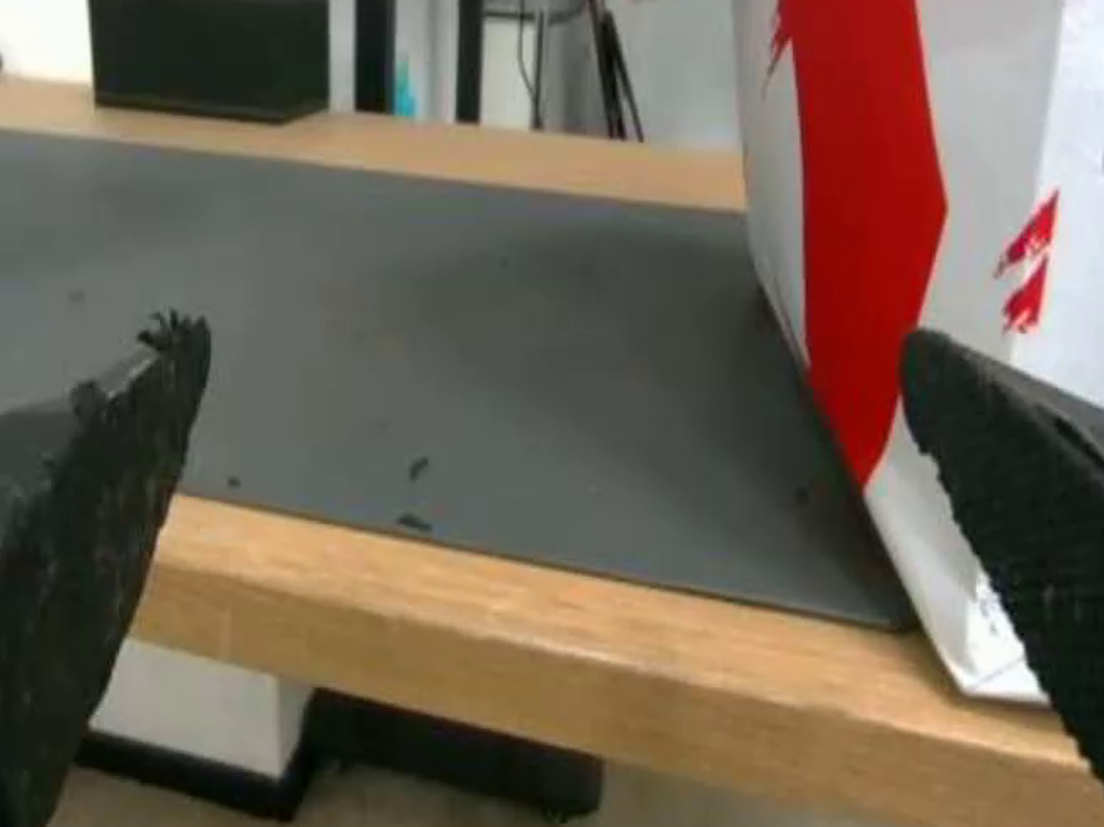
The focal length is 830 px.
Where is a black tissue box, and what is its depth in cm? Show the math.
Location: (182, 46)
Opposite edges: (91, 43), (327, 54)
Apparent span = √((327 - 91)² + (54 - 43)²) = 236 px
Physical span ≈ 22.6 cm
Depth = focal length · physical span / apparent span = 830 · 22.6 / 236 = 79.5 cm
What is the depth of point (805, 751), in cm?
22.0
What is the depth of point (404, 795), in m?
1.21
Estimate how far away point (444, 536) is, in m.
0.26
